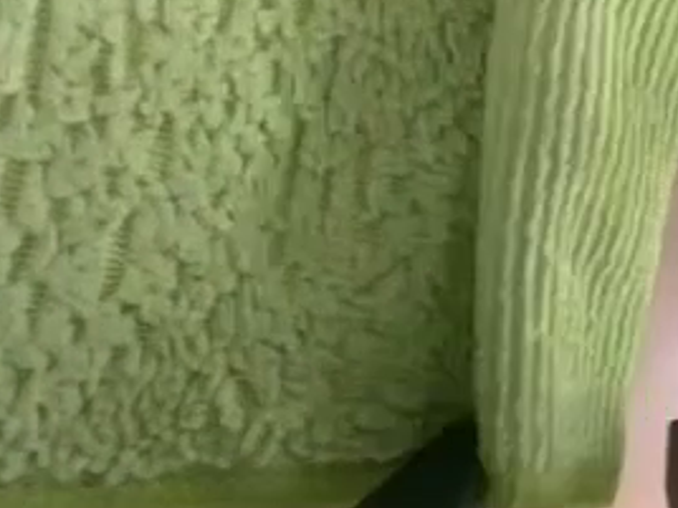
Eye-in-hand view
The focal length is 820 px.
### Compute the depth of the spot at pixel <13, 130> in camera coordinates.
The spot at pixel <13, 130> sits about 8.5 cm away.

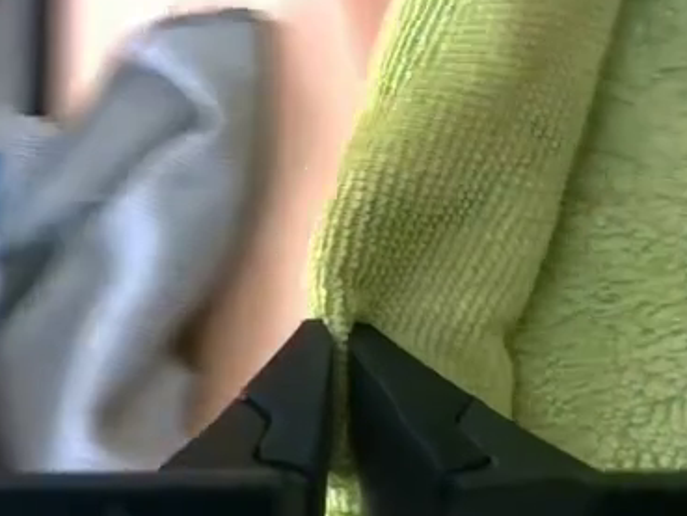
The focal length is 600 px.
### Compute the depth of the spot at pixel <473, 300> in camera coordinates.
The spot at pixel <473, 300> sits about 10.7 cm away.

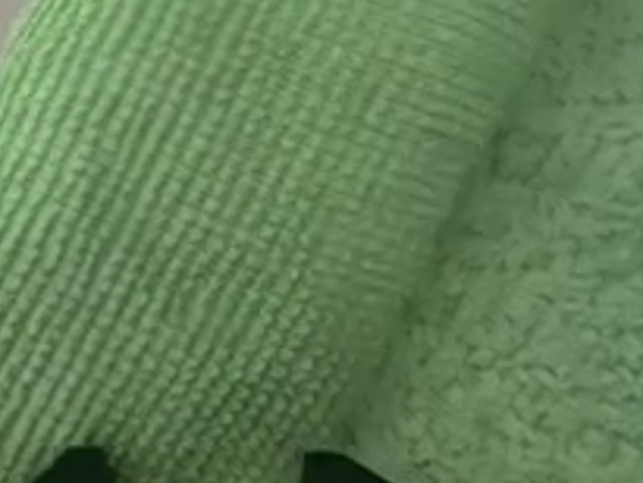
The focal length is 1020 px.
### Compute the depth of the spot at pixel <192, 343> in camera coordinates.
The spot at pixel <192, 343> sits about 10.4 cm away.

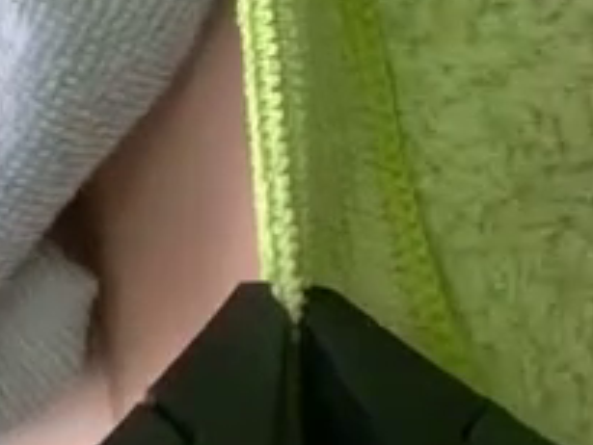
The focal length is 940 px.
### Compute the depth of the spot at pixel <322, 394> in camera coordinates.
The spot at pixel <322, 394> sits about 8.8 cm away.

